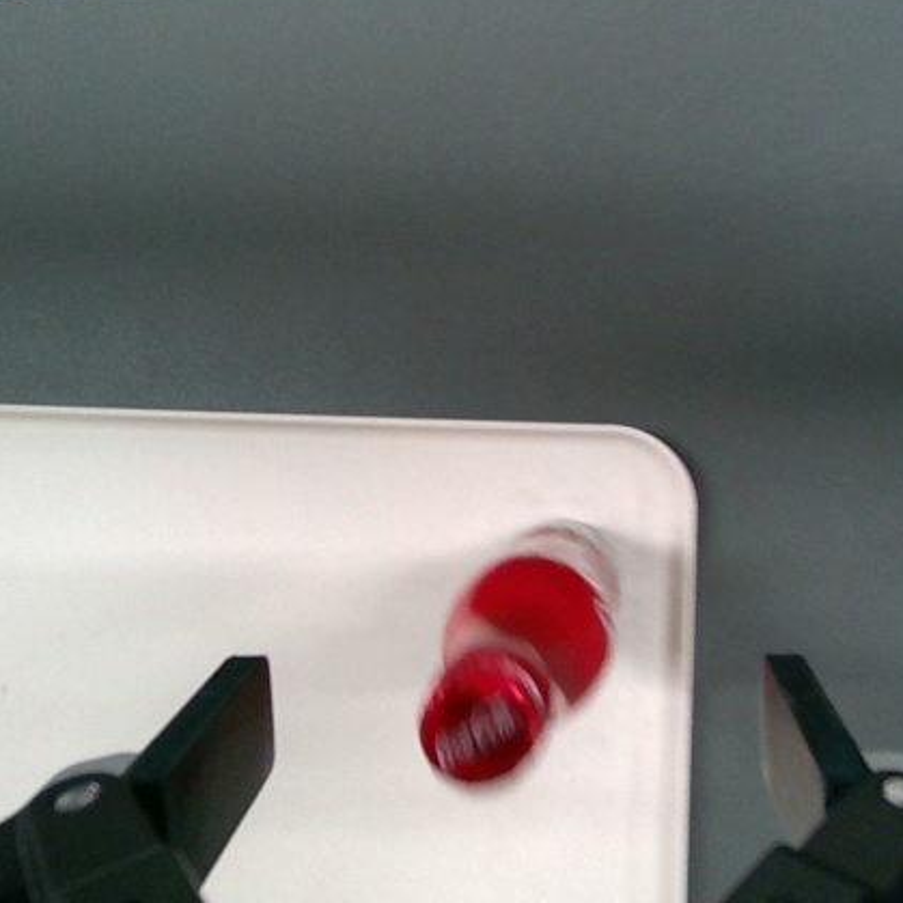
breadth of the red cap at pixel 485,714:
2.6 centimeters
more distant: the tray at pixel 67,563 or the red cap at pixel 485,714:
the tray
